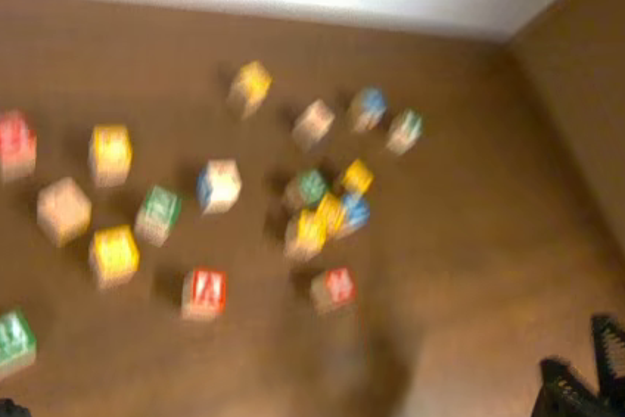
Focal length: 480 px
Does the yellow block located at (114, 245) fit in 1.9 cm of space side to side? True or false?
false
Please tell me the depth of the wooden letter block located at (62, 201) as seen from the camera.
about 39.2 cm
How far back from the lens is the yellow block located at (114, 245)?
about 39.9 cm
